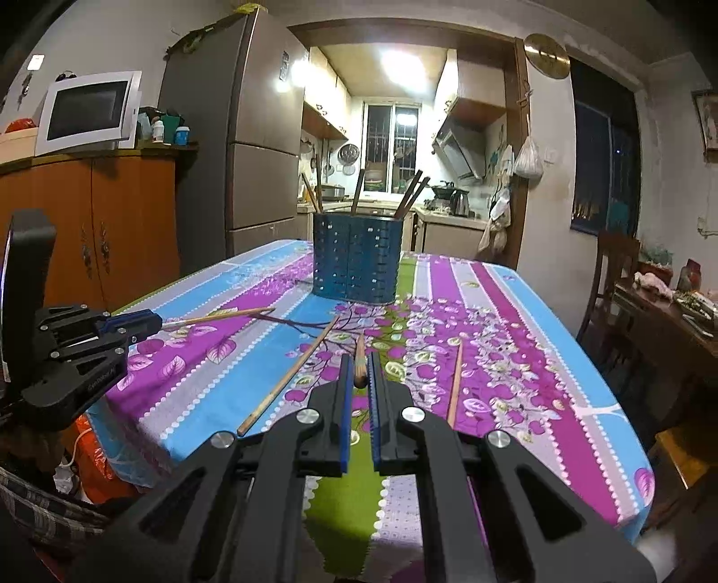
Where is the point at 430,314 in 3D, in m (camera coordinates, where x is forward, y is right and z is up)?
(0.433, 0.112, -0.028)

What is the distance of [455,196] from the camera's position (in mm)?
2025

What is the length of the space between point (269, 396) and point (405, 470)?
0.202 meters

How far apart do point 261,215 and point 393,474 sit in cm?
124.7

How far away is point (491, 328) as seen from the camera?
0.396 m

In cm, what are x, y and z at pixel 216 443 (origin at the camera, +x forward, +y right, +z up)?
(6.3, -4.2, -4.2)

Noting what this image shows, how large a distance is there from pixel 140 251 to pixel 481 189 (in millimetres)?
2508

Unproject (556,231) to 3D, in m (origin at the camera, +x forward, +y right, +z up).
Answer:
(1.362, 1.216, 0.405)

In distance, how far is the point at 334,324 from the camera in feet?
1.268

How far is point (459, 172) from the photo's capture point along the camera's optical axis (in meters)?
2.553

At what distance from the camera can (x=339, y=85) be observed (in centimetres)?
244.2

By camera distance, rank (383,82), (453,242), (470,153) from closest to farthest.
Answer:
(453,242) < (470,153) < (383,82)

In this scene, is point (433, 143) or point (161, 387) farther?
point (433, 143)

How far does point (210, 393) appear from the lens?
0.233 m

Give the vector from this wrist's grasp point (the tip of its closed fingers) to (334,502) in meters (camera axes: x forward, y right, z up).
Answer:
(0.018, -0.019, -0.102)

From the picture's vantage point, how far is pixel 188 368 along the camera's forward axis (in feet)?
0.854

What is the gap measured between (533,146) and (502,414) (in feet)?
5.286

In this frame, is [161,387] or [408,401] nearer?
[408,401]

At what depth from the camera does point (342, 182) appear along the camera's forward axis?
351.2 centimetres

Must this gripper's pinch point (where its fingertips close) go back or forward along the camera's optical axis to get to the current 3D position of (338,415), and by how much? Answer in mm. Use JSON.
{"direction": "back", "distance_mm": 47}

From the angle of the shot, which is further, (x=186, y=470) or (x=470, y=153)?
(x=470, y=153)

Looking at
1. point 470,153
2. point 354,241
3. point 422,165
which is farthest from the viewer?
point 422,165

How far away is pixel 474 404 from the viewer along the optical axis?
24.3cm

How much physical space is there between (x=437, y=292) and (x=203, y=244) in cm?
98.6

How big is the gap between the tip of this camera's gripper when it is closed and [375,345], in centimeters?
21.2

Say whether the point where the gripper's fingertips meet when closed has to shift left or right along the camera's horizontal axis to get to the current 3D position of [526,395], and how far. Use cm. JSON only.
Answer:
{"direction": "right", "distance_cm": 17.9}

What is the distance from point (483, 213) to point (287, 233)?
1695 millimetres
